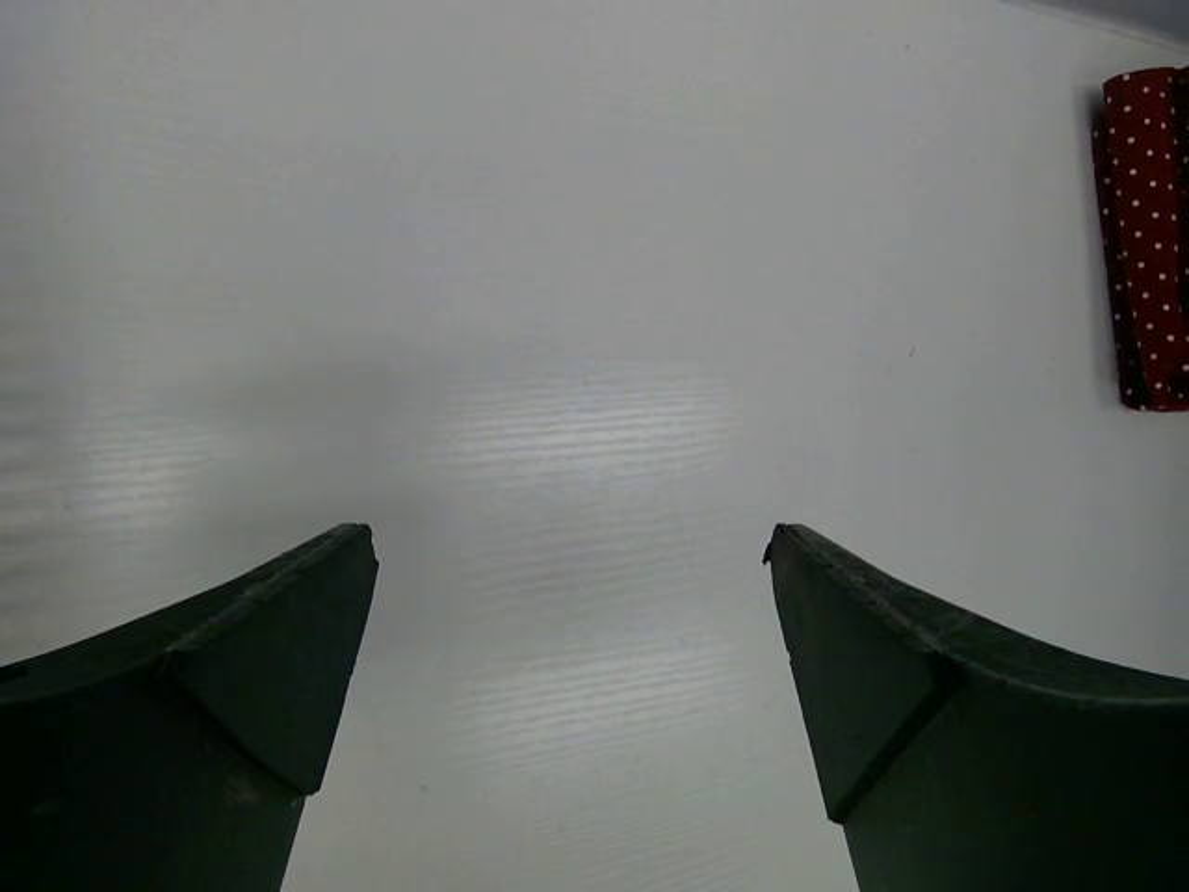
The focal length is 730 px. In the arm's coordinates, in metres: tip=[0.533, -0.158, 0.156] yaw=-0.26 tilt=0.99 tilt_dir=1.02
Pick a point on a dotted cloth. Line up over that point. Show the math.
Dotted cloth: pixel (1137, 129)
Where the gripper would land: (437, 512)
Error right in the picture ≈ 0.384 m
Error up in the picture ≈ 0.209 m
Picture right, in the arm's axes = (cos(yaw), sin(yaw)) = (cos(-0.26), sin(-0.26)) = (0.966, -0.257)
Picture up, in the arm's axes = (-sin(yaw), cos(yaw)) = (0.257, 0.966)
Move = error right × picture right + error up × picture up = 0.384 × (0.966, -0.257) + 0.209 × (0.257, 0.966) = (0.425, 0.103) m
Target = tip + move = (0.533, -0.158) + (0.425, 0.103) = (0.958, -0.055) m
Distance to move = √(0.425² + 0.103²) = 0.437 m
Lined up already (within 0.02 m)? 0.437 ≥ 0.02, so no
